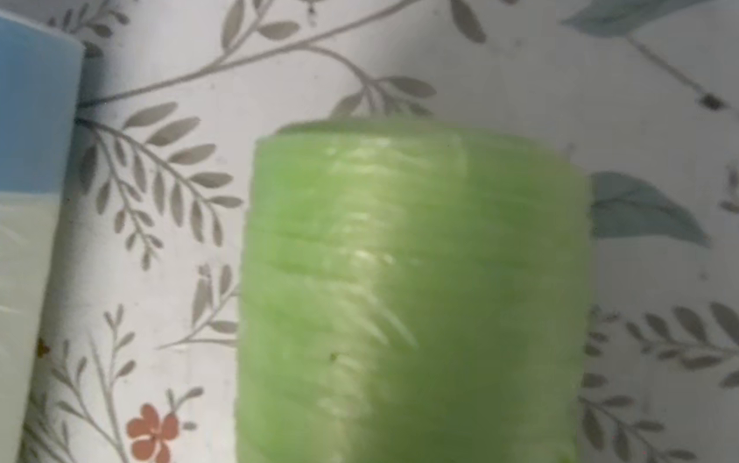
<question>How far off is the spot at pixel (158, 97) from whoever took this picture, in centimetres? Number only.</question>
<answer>12.5</answer>
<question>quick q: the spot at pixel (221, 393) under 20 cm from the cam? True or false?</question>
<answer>True.</answer>
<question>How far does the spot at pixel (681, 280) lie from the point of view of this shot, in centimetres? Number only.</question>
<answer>9.9</answer>
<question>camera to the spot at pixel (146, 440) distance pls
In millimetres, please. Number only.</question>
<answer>128</answer>
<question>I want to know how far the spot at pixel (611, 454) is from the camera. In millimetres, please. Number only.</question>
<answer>103</answer>
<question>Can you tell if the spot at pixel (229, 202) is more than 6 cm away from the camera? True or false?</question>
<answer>True.</answer>
